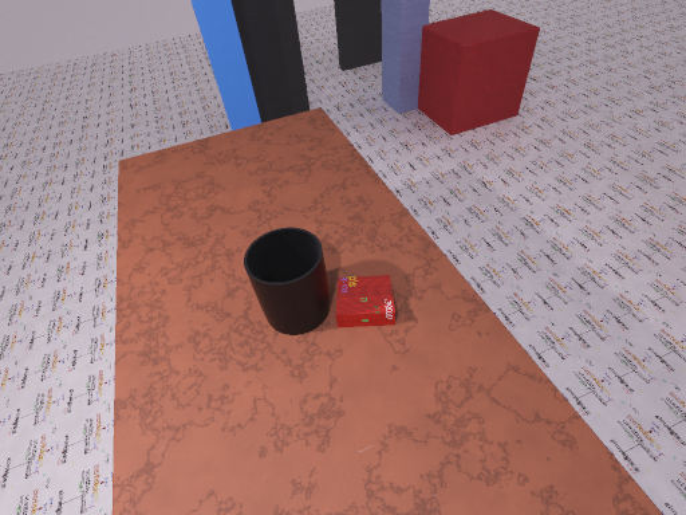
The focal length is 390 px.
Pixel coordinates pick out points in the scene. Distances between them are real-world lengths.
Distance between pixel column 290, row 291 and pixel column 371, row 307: 123 millimetres
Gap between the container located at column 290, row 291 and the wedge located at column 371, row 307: 11 millimetres
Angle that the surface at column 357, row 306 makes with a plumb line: 72°
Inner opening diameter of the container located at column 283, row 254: 93 millimetres
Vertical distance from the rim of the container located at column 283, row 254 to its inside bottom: 110 millimetres
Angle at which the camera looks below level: 47°
